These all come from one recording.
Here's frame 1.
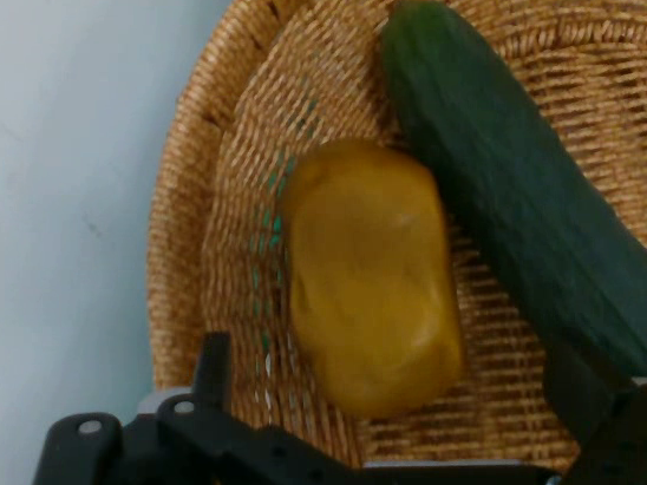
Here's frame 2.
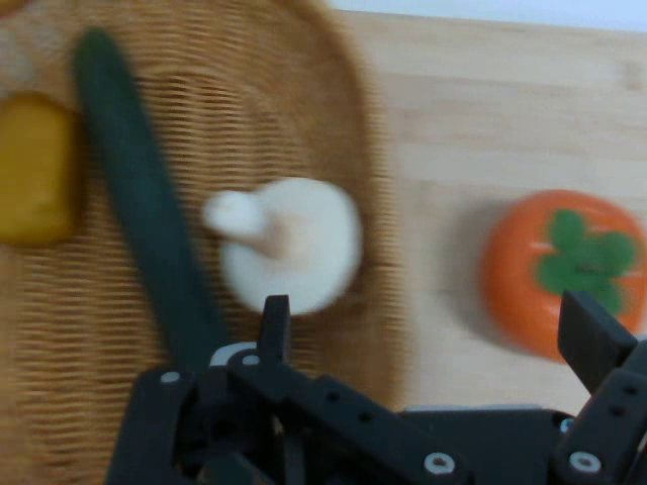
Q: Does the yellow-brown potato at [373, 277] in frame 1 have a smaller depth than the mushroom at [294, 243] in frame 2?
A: yes
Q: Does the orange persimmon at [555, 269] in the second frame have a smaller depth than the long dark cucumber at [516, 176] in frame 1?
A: no
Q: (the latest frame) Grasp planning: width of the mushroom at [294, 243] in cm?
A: 8
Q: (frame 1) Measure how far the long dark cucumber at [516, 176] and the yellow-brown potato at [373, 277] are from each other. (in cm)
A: 5
